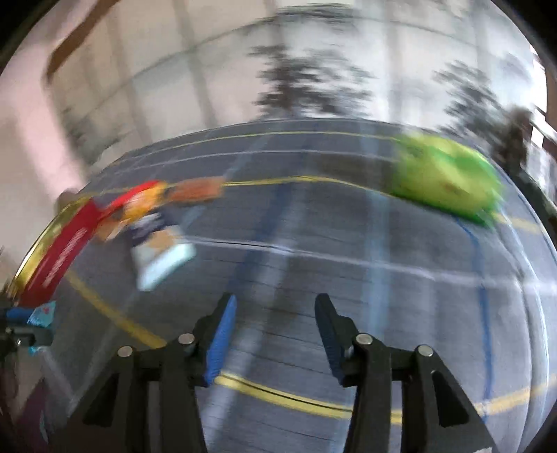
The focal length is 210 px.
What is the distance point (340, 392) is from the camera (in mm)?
96

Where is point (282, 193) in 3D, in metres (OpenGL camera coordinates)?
(0.010, 0.055, -0.242)

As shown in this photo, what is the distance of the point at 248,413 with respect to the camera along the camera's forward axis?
0.09 meters

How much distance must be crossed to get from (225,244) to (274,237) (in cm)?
4.7

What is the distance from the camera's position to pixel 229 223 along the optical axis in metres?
0.22

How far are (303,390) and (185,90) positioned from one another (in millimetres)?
1330

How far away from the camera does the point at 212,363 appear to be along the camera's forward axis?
6.8 cm

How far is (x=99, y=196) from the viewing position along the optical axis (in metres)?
0.41

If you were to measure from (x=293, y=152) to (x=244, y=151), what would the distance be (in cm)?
9.6

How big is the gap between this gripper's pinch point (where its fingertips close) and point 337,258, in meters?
0.06

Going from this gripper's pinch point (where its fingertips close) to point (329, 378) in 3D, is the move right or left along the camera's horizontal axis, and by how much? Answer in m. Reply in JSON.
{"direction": "right", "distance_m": 0.031}

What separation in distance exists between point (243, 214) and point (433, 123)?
107.9 cm

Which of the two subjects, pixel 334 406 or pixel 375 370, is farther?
pixel 334 406

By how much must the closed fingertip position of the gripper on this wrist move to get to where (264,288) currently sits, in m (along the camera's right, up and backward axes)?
(-0.009, 0.001, -0.027)

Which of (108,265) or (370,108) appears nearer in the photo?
(108,265)

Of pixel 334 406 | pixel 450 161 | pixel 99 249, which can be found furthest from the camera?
pixel 99 249

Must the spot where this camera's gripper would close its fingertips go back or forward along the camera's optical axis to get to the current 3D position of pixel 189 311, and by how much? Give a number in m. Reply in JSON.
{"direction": "forward", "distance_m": 0.023}

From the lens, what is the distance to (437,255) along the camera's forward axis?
0.14 metres

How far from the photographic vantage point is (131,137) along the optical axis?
3.836ft

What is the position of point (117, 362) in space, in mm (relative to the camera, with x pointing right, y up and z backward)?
(-56, -44, -52)

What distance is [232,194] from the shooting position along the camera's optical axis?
0.26 metres

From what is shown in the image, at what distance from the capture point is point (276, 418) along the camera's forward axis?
9.1 centimetres

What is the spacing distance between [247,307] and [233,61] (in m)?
1.09

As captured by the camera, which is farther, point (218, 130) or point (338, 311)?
point (218, 130)

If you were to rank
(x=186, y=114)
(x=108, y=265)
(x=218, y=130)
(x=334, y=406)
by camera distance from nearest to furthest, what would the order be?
(x=334, y=406) → (x=108, y=265) → (x=218, y=130) → (x=186, y=114)

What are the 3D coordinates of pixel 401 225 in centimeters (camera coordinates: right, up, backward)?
(11.5, 1.4, -16.8)

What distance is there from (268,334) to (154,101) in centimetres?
142.3
